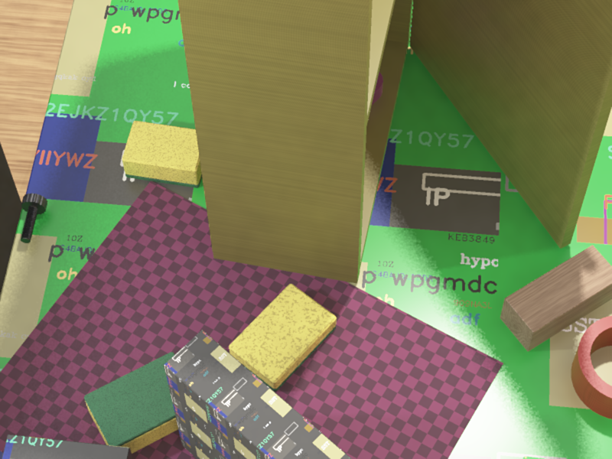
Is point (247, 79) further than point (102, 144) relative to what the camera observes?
No

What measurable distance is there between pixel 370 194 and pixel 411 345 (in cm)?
19.2

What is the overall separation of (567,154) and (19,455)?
64.3 cm

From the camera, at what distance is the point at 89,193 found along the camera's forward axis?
1.614 m

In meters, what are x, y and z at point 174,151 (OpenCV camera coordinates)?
(-0.154, -0.091, 1.597)

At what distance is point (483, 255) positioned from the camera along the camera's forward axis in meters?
1.564

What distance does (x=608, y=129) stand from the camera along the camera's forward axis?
1.653 m

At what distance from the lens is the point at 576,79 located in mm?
1353

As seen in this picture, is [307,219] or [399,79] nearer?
[307,219]

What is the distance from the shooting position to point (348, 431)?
145.2 centimetres

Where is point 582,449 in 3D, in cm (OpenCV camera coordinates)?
(29.1, 23.2, 144.0)

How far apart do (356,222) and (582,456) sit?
0.341 meters

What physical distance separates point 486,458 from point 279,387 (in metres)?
0.232

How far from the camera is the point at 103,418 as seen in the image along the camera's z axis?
142.3 cm

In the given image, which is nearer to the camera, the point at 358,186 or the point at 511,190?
the point at 358,186

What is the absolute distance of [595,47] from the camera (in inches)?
50.81

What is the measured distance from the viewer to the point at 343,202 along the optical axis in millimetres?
1405
